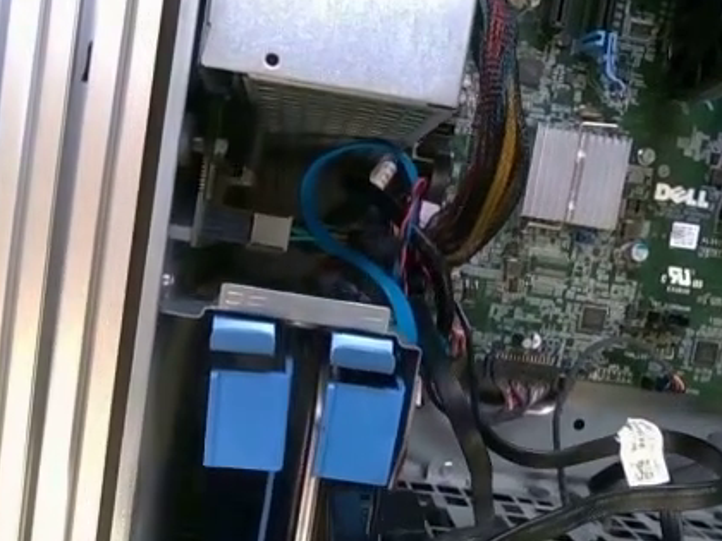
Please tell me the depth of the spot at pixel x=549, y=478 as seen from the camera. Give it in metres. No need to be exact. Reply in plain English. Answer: From the lens, the spot at pixel x=549, y=478 is about 0.34 m away.
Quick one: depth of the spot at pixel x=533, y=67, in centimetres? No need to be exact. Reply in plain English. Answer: The spot at pixel x=533, y=67 sits 31 cm from the camera.
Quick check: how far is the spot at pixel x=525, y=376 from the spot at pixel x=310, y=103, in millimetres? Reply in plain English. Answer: The distance of the spot at pixel x=525, y=376 from the spot at pixel x=310, y=103 is about 188 mm.
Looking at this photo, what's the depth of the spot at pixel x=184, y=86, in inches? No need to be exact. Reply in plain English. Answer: The distance between the lens and the spot at pixel x=184, y=86 is 6 in.
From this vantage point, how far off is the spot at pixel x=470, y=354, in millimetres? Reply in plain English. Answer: Measured from the camera, the spot at pixel x=470, y=354 is 300 mm away.
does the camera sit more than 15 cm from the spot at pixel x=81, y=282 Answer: yes
